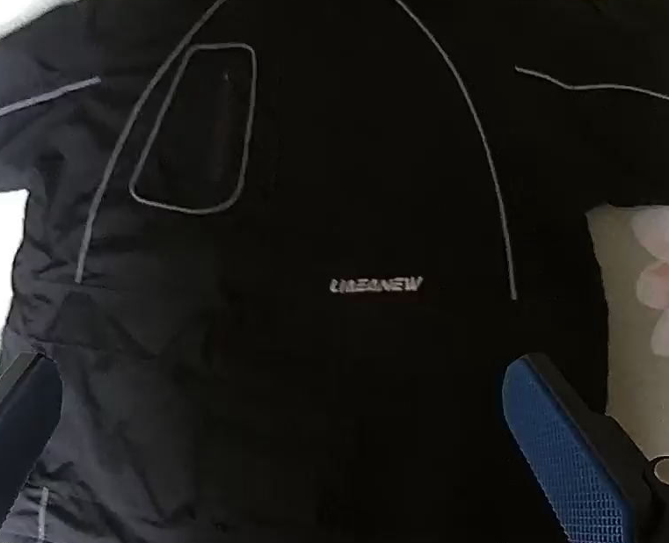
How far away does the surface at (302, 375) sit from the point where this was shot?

Around 482 millimetres

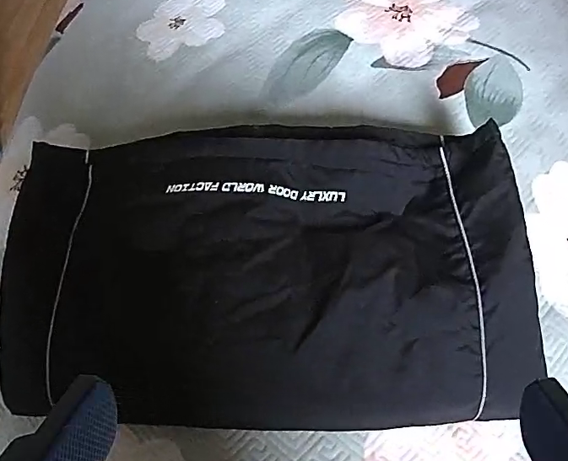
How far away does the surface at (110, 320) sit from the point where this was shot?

Around 468 millimetres

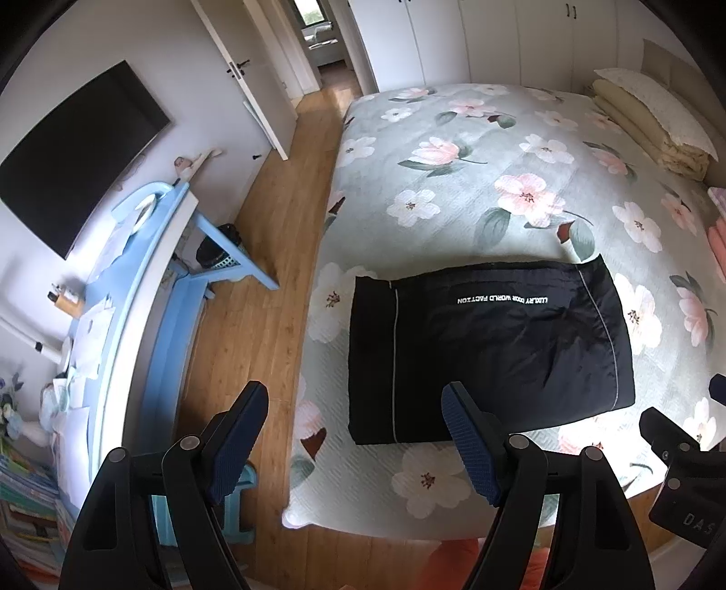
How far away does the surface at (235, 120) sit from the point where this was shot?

Around 1770 millimetres

